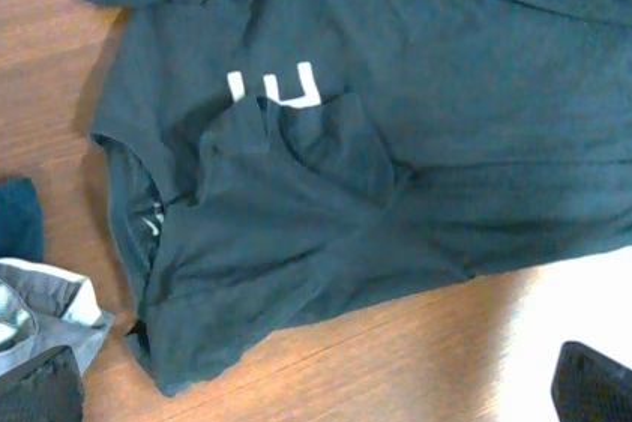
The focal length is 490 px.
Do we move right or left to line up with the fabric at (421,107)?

Right

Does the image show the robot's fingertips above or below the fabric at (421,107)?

Below

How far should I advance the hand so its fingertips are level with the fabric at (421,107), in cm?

39.0 cm

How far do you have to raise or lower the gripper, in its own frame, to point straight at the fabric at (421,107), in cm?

5.7 cm down

